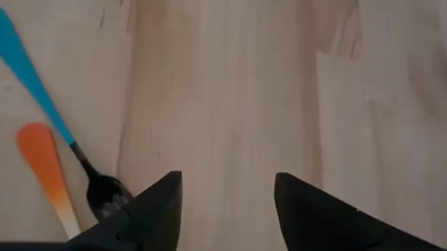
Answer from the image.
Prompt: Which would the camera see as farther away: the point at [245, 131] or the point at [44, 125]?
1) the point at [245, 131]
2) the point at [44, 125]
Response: 1

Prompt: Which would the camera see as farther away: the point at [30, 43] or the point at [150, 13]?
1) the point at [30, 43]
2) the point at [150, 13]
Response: 2

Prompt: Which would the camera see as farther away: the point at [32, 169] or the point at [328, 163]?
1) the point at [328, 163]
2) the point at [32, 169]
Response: 1

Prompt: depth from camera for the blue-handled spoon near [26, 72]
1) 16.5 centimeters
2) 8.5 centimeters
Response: 1

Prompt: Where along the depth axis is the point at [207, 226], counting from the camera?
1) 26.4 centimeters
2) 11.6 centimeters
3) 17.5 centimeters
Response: 3

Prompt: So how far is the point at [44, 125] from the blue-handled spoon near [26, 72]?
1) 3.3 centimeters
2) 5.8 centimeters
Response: 1

